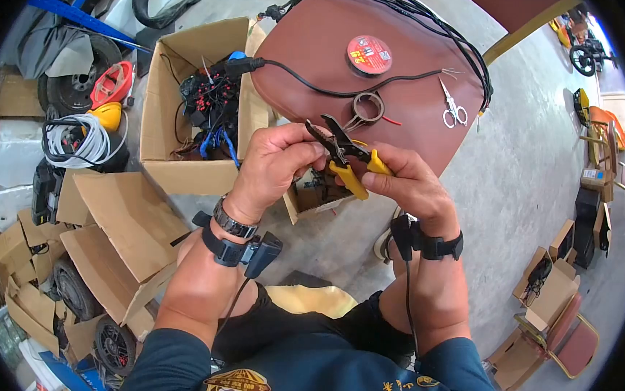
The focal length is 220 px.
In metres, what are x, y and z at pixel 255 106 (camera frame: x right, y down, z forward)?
(-0.146, -0.230, 0.530)

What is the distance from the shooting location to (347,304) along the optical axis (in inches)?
22.93

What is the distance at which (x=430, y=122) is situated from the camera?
0.316 m

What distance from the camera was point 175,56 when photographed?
1.759 feet

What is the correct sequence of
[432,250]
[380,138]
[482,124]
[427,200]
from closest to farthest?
[427,200] → [432,250] → [380,138] → [482,124]

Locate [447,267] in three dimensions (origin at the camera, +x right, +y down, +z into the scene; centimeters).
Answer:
(18.7, 9.8, 25.5)

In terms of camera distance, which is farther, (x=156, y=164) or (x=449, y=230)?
(x=156, y=164)

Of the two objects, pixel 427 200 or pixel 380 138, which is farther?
pixel 380 138

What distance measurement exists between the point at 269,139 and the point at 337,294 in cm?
50.7

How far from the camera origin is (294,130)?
8.94 inches

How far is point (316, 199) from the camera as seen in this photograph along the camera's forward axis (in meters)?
0.793

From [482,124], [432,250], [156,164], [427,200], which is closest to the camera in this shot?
[427,200]

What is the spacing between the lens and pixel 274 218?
800 mm

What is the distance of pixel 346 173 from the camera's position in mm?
275

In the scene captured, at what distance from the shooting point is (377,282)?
32.95 inches

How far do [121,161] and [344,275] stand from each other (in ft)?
3.750

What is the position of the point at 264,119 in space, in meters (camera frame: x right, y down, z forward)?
(-0.127, -0.202, 0.555)

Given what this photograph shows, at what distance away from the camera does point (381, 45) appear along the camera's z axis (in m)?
0.285

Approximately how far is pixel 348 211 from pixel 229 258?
59.4 cm

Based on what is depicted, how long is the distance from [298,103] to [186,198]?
677mm

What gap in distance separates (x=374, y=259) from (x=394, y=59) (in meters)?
0.721

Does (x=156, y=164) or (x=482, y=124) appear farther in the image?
(x=482, y=124)

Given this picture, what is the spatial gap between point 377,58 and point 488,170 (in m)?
0.851
